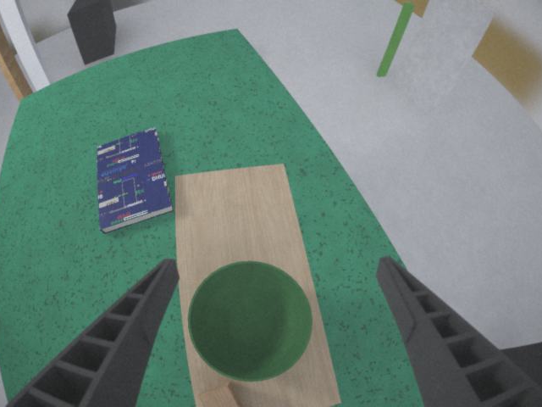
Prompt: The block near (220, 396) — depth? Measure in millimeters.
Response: Approx. 281 mm

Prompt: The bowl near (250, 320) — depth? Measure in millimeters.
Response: Approx. 368 mm

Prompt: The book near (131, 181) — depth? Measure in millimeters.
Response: Approx. 450 mm

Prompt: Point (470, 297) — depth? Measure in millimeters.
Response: Approx. 1311 mm

